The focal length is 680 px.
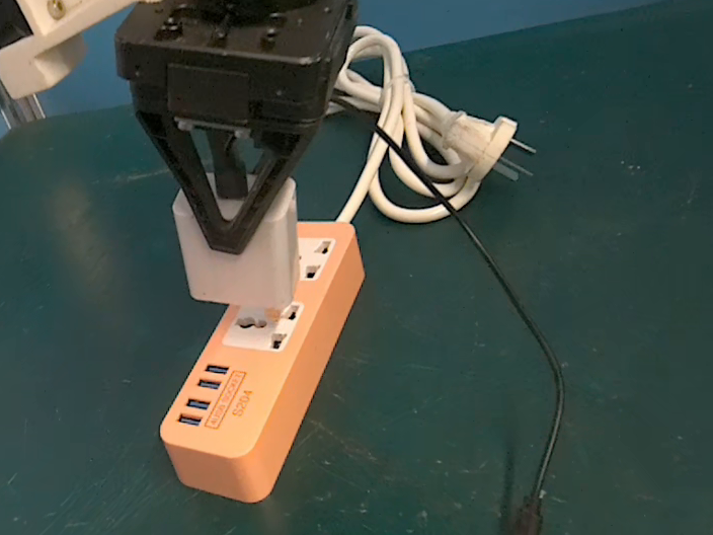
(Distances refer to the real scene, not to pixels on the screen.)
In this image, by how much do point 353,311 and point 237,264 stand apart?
0.09m

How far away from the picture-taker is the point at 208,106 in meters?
0.22

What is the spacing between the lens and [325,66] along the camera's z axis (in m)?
0.21

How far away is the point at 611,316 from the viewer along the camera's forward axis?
0.36 meters

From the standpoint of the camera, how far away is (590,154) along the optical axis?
44.6cm

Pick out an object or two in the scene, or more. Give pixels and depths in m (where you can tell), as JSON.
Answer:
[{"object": "white charger", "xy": [236, 264], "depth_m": 0.310}, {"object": "black cable", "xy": [527, 533]}, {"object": "salmon power strip", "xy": [251, 406], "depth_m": 0.302}]

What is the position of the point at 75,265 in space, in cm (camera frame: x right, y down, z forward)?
(-19.6, -0.1, 45.3)

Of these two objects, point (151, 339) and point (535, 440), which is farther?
point (151, 339)

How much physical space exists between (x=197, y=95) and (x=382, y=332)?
0.586ft

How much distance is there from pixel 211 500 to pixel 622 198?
0.832 feet

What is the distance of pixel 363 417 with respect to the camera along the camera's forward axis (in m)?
0.33

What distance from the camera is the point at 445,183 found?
438 millimetres

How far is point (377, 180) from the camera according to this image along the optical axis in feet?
1.50

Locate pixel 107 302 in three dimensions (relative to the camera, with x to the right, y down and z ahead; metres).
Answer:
(-0.157, 0.022, 0.417)

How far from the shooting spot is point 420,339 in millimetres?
360

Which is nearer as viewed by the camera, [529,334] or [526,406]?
[526,406]

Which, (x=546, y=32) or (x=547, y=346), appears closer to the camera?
(x=547, y=346)

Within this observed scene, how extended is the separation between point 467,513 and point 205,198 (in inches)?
6.01
